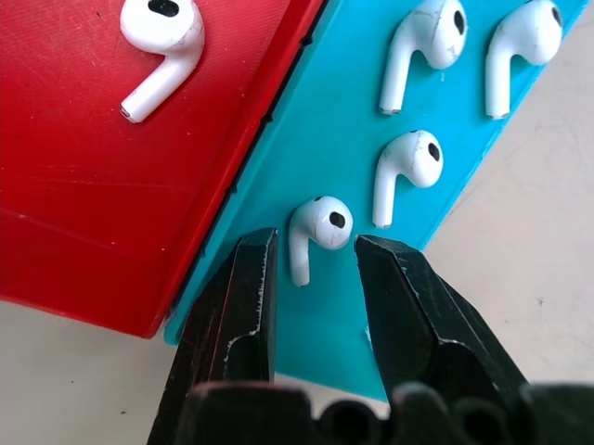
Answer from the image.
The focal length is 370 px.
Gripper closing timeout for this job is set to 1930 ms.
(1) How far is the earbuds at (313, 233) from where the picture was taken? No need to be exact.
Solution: 4 inches
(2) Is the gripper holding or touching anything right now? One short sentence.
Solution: No, the jaws are open and nothing is gripped.
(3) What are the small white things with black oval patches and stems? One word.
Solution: Earbuds
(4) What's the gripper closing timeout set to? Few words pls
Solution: 1930 ms
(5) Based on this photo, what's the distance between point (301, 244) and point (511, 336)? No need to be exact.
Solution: 4 inches
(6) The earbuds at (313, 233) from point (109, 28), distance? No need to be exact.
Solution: 3 inches
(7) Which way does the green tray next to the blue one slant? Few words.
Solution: That tray is red, not green.
